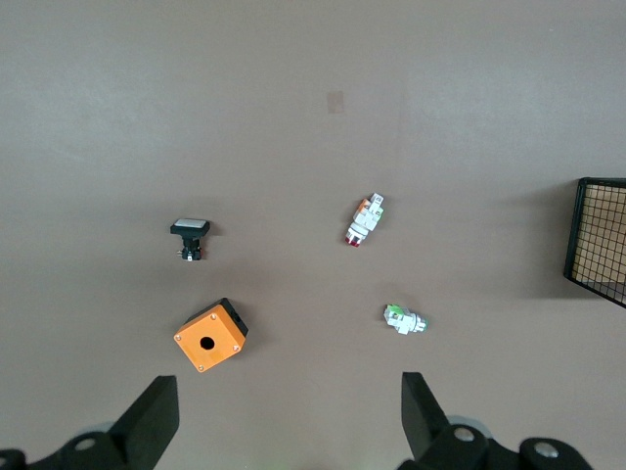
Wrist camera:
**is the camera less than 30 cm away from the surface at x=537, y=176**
no

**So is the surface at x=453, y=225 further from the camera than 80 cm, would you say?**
no

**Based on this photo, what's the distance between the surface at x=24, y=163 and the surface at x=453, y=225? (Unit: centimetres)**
about 65.4 cm

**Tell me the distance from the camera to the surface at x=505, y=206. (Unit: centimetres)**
about 57.1 cm

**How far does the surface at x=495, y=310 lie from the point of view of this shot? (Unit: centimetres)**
about 61.0 cm

